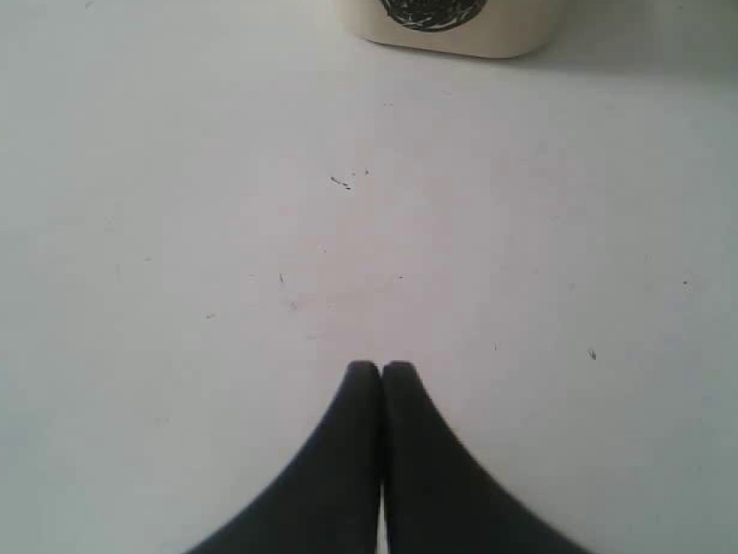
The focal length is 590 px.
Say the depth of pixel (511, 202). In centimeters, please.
31.2
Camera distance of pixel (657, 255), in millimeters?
292
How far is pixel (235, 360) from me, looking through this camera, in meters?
0.247
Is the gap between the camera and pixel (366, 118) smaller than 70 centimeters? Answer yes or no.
yes
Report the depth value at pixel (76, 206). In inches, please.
11.8
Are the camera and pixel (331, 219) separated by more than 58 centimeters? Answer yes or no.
no
